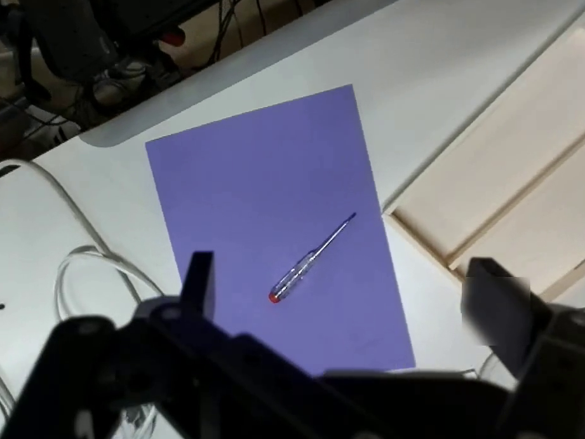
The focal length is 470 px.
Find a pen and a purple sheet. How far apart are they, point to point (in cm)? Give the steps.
Pen: at (302, 266), depth ≈ 54.7 cm
Purple sheet: at (253, 211), depth ≈ 55.4 cm
Offset across the image ≈ 8.7 cm
Depth offset = 55.4 - 54.7 = 0.7 cm
Straight-line distance = sqrt(offset across the image^2 + depth offset^2) = sqrt(8.7^2 + 0.7^2) = 8.7 cm
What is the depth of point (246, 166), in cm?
54.8
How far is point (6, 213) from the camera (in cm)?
65.4
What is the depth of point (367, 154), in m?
0.51
